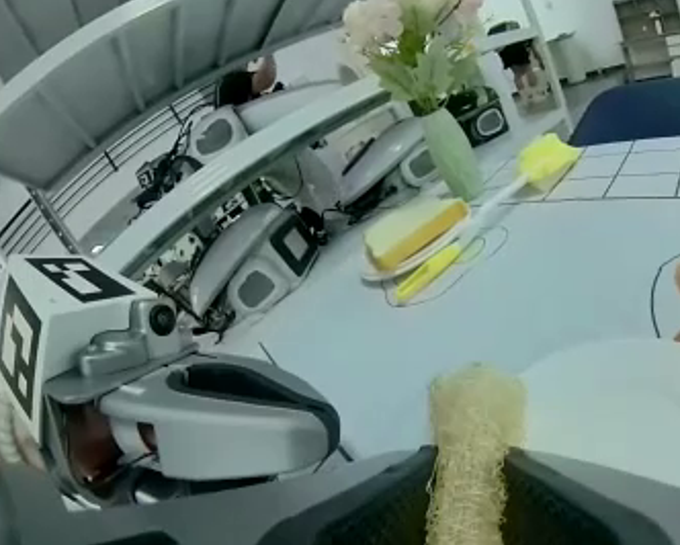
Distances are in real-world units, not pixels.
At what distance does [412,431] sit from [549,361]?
9.1cm

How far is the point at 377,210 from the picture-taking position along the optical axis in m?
1.09

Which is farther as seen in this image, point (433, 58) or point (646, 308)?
point (433, 58)

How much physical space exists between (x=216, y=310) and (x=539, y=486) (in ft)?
3.52

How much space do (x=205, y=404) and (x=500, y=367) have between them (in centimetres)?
15.2

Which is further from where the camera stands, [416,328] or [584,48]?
[584,48]

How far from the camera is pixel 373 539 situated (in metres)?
0.06

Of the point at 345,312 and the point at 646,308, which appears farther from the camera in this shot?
the point at 345,312

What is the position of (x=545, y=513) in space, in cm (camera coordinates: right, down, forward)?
(4.7, 6.3, 5.3)

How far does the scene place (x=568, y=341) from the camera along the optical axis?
0.450 feet

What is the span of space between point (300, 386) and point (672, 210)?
290 millimetres

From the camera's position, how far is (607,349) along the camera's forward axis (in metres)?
0.11

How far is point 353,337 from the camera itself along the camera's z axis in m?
0.30

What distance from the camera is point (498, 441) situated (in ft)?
0.27

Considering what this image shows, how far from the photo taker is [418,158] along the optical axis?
41.05 inches

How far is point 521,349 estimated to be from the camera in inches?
6.19

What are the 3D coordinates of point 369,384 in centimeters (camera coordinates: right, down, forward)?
(1.9, 8.4, 23.0)

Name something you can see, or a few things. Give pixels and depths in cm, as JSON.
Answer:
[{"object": "yellowish loofah scrubber", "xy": [470, 486], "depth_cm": 8.0}]
